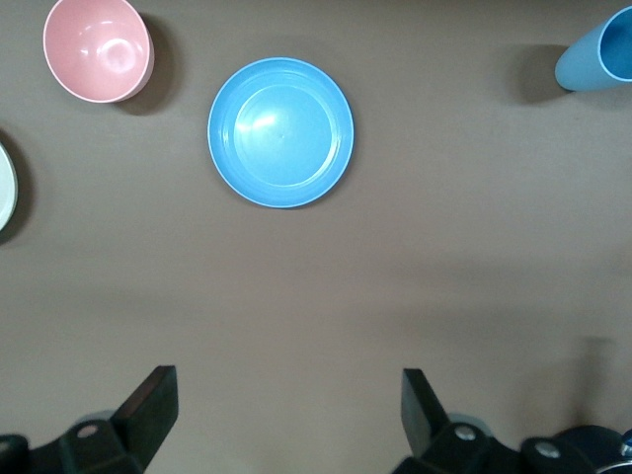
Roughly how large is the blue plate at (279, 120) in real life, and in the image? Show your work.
Real span ≈ 19.8 cm
Edges: (280, 57), (280, 206)
Span in the image = 206 − 57 = 149 px
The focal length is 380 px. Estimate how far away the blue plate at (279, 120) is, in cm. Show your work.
Depth = focal length × real span ÷ span in the image = 380 × 19.8 ÷ 149 = 50.5 cm
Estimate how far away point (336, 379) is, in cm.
59.9
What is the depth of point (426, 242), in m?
0.559
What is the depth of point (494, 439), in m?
0.106
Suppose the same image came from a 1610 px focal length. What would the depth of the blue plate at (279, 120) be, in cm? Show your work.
Depth = focal length × real span ÷ span in the image = 1610 × 19.8 ÷ 149 = 213.9 cm
